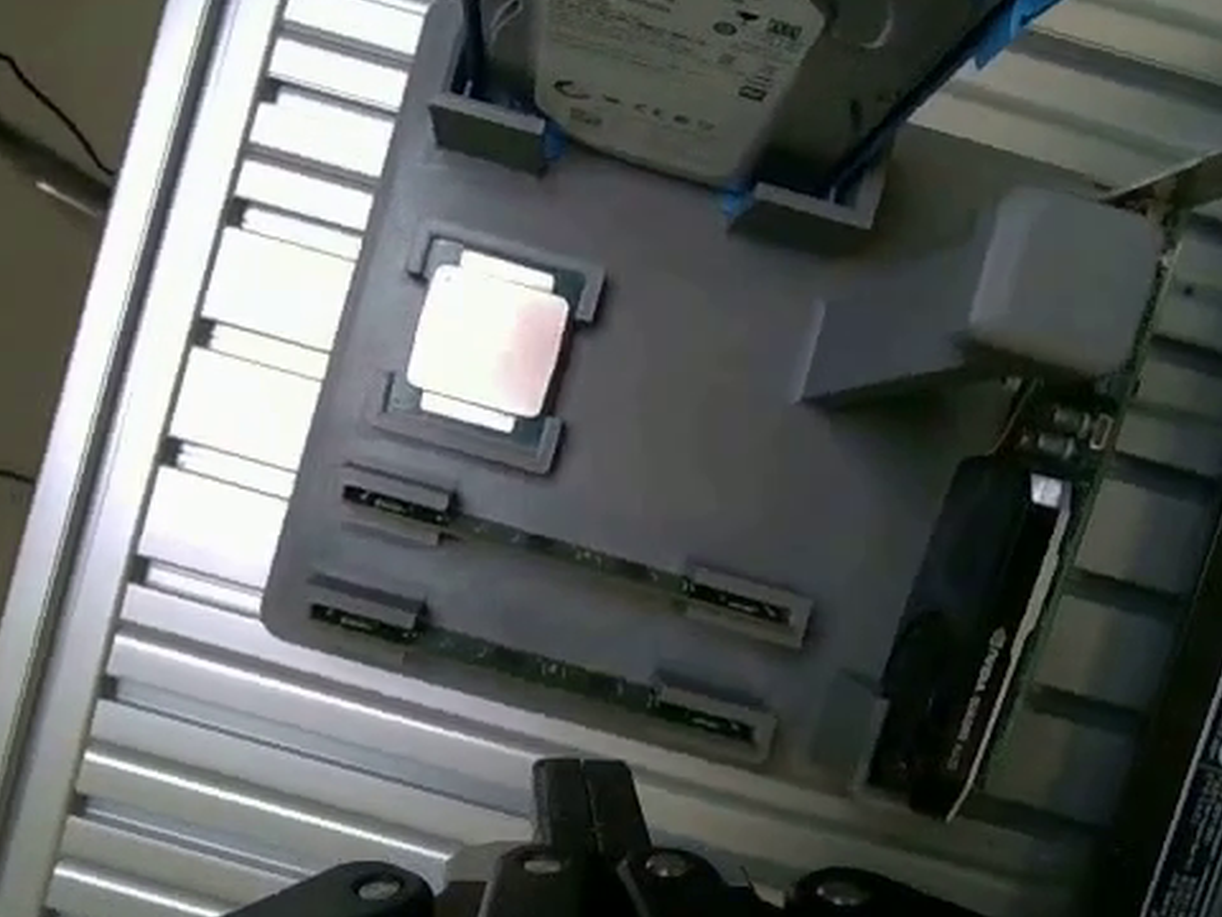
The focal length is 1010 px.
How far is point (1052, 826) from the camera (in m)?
0.32
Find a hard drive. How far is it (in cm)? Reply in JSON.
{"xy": [673, 14], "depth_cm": 21.2}
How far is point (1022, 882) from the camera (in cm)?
32.3
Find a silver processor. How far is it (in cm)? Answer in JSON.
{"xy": [490, 345], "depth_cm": 29.7}
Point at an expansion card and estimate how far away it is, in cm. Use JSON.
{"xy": [986, 622], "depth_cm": 24.1}
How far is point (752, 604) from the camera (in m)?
0.29
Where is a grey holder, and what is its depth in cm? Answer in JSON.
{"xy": [709, 429], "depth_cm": 31.1}
